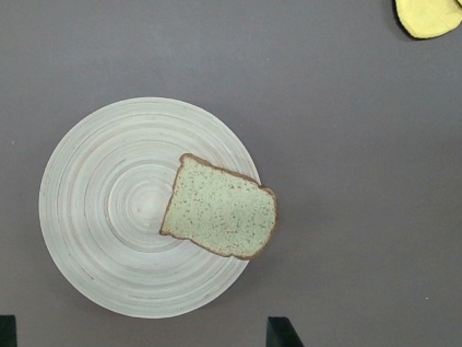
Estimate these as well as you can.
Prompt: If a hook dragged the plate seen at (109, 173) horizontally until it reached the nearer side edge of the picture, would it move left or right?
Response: Left

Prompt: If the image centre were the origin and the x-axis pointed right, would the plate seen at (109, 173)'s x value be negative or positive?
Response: Negative

